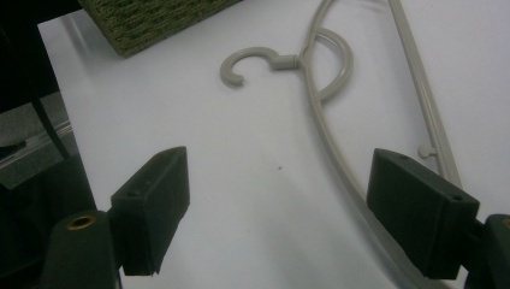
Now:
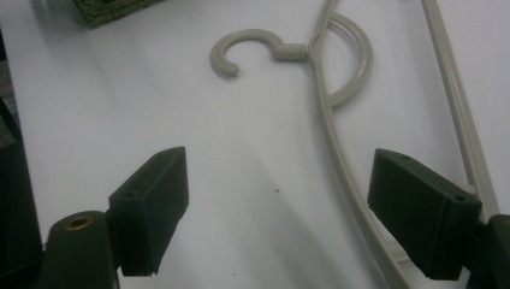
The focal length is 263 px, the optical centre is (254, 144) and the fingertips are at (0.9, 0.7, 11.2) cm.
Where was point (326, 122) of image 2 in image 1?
[316, 113]
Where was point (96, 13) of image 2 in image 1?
[126, 47]
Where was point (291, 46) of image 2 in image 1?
[285, 57]
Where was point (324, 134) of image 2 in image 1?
[315, 124]
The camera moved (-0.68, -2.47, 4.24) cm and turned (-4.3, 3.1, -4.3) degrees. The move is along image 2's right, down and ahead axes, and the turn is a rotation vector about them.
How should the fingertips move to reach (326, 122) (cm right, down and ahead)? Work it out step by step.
Same point in image 1: (316, 113)
Lens distortion: small
Without the rotation = (316, 113) rotated by (4.3, -3.1, 4.3) degrees = (305, 97)
Parallax in y = 97 - 122 = -25 px
Pixels from centre = 97 - 144 = -47 px
Depth = (focal length × move down - pixels from centre × move ahead) / parallax = (263 × (-2.47) - (-47) × 4.24) / (-25) = (-649.61 - (-199.28)) / (-25) = -450.33 / (-25) = 18.0 cm
Right of the camera = (x - centre x) × depth / focal length = (326 - 254) × 18.0 / 263 = 4.9 cm
Down from the camera = (y - centre y) × depth / focal length = (122 - 144) × 18.0 / 263 = -1.5 cm
Offset = (right, down, depth) - fingertips = (4.9, -1.5, 18.0) - (0.9, 0.7, 11.2) = (4.0, -2.2, 6.8) cm
Would the fingertips close on that exact spot? no
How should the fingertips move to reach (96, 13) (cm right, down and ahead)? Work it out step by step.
Same point in image 1: (126, 47)
Lens distortion: small
Without the rotation = (126, 47) rotated by (4.3, -3.1, 4.3) degrees = (112, 10)
Parallax in x = 112 - 96 = 16 px
Pixels from centre = 112 - 254 = -142 px
Depth = (focal length × move right - pixels from centre × move ahead) / parallax = (263 × (-0.68) - (-142) × 4.24) / 16 = (-178.84 - (-602.08)) / 16 = 423.24 / 16 = 26.5 cm
Right of the camera ≈ -16.2 cm
Down from the camera ≈ -13.4 cm
Offset = (right, down, depth) - fingertips = (-16.2, -13.4, 26.5) - (0.9, 0.7, 11.2) = (-17.1, -14.1, 15.3) cm
Would the fingertips close on that exact spot? no
